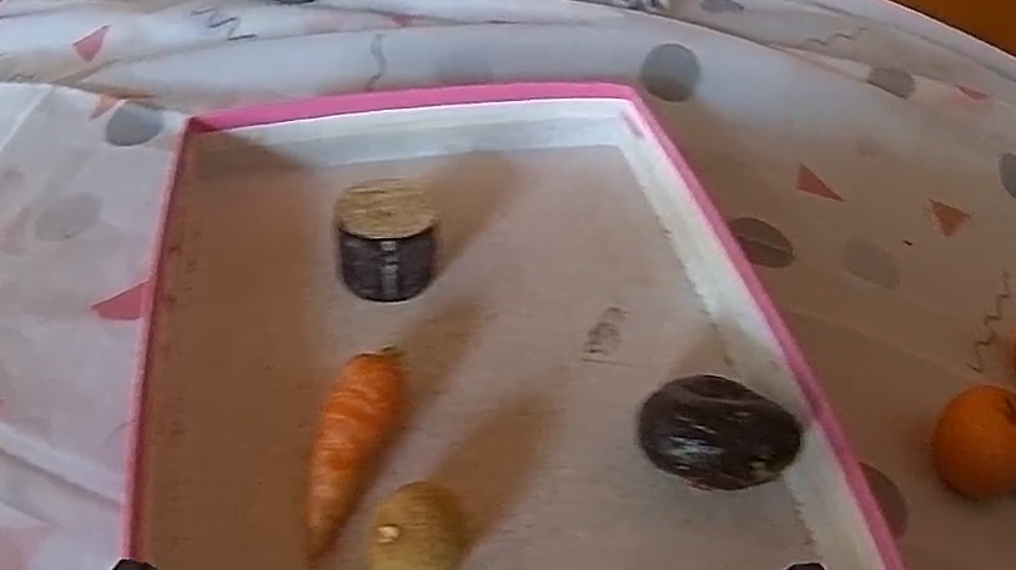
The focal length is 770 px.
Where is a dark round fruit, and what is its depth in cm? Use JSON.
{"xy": [719, 434], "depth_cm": 19.3}
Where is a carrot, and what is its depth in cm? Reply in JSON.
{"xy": [365, 400], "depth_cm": 21.2}
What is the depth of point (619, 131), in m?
0.32
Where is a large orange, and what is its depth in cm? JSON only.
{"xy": [982, 439], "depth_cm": 21.0}
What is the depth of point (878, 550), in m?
0.18
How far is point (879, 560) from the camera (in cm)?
17.8
